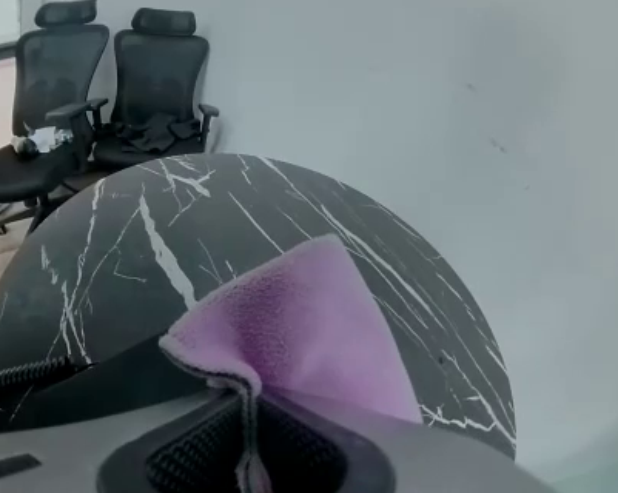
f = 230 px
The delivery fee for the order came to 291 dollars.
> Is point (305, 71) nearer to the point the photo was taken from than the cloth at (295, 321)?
nope
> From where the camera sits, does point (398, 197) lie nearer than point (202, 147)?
yep
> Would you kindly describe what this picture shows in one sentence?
A gripper holds a pinkish-purple cloth over a round dark table with white marble-like veins, with two black office chairs near a pale wall in the background.
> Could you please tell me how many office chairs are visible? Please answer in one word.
Two
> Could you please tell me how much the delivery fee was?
The delivery fee was 291 dollars.
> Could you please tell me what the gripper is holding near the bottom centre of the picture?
It is a pinkish-purple cloth.
